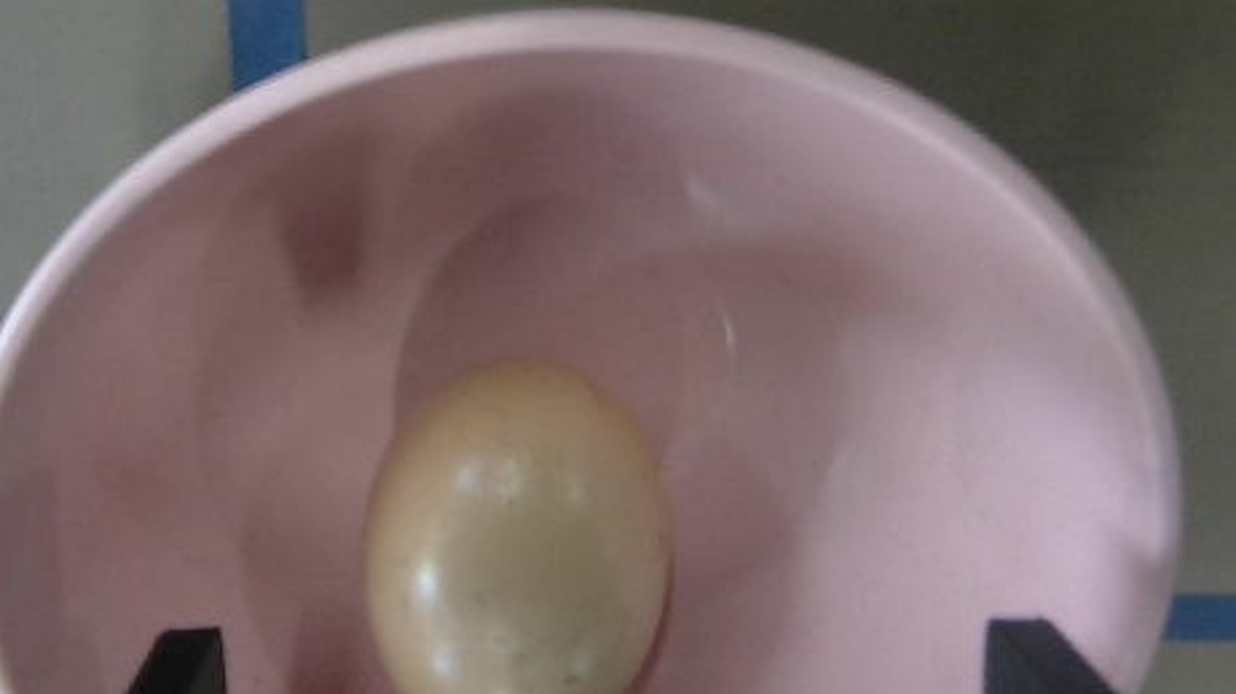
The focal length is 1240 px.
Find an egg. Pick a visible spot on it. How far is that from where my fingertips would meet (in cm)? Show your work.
Where the fingertips would meet: at (593, 652), depth ≈ 16.0 cm
Egg: at (518, 518), depth ≈ 16.8 cm
Ahead = object depth - fingertip depth = 16.8 - 16.0 = 0.8 cm
Right of the fingertips ≈ -1.0 cm
Down from the fingertips ≈ -1.5 cm
Distance = sqrt(ahead^2 + right^2 + down^2) = sqrt(0.8^2 + (-1.0)^2 + (-1.5)^2) = 2.0 cm
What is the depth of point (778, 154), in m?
0.145
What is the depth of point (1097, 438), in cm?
13.8
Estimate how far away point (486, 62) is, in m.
0.120
